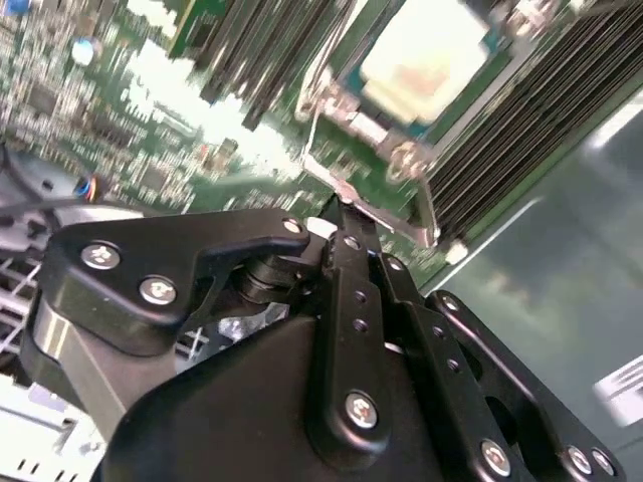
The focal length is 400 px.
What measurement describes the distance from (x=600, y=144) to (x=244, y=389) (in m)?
0.20

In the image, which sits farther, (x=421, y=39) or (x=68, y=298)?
(x=421, y=39)

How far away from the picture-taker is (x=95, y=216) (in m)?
0.23

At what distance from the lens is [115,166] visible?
7.86 inches

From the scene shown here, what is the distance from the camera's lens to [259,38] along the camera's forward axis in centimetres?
16.6

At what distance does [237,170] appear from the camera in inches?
7.94

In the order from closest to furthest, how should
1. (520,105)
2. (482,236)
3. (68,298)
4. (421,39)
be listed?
(68,298)
(421,39)
(520,105)
(482,236)

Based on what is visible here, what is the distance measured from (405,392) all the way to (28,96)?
205 millimetres

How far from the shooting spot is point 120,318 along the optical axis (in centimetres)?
6.4

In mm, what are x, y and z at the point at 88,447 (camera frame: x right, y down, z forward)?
(-113, 102, 192)

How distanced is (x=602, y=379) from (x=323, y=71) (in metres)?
0.16

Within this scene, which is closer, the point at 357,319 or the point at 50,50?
the point at 357,319

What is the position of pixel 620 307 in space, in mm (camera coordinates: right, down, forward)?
(110, 25, 144)

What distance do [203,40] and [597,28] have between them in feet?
0.54

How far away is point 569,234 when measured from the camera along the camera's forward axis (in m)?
0.18

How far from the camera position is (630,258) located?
0.15 metres

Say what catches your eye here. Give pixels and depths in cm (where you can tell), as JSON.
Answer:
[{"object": "cpu", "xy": [427, 51], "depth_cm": 16.5}, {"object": "cover", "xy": [374, 127], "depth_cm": 18.5}, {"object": "thin metal lever", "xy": [412, 229]}]

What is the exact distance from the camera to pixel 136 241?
7.8cm
